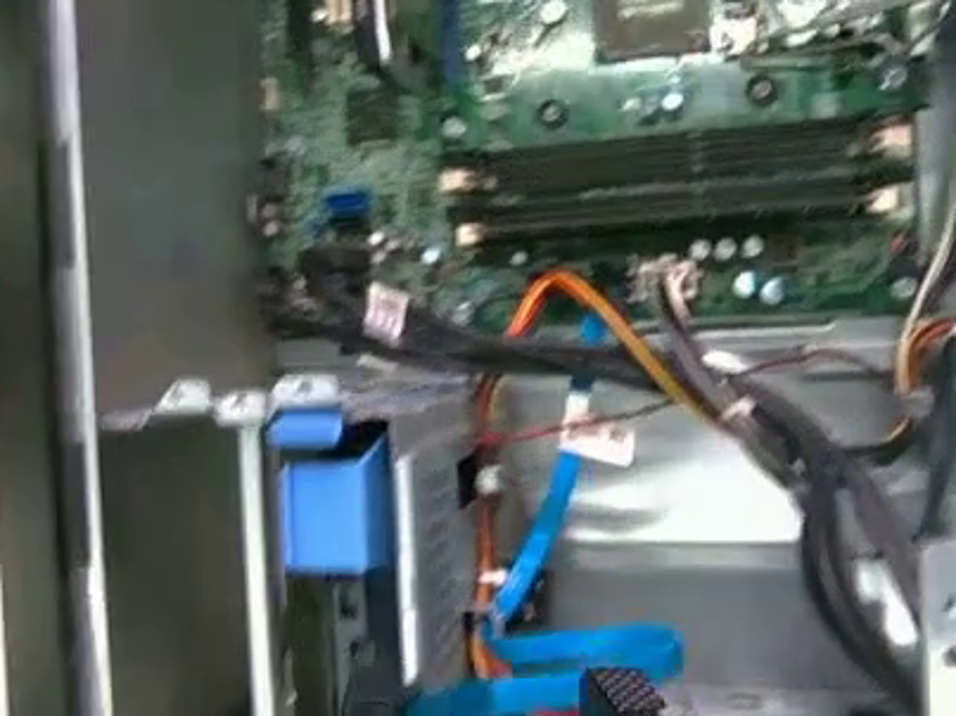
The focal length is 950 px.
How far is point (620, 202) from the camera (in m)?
0.341
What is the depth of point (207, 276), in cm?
33.2
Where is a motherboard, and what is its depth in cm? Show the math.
Pixel: (596, 17)
Endpoints: (264, 47), (923, 47)
Apparent span = 923 - 264 = 659 px
Actual span ≈ 24.9 cm
Depth = focal length * actual span / apparent span = 950 * 24.9 / 659 = 35.9 cm
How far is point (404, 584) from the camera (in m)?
0.239
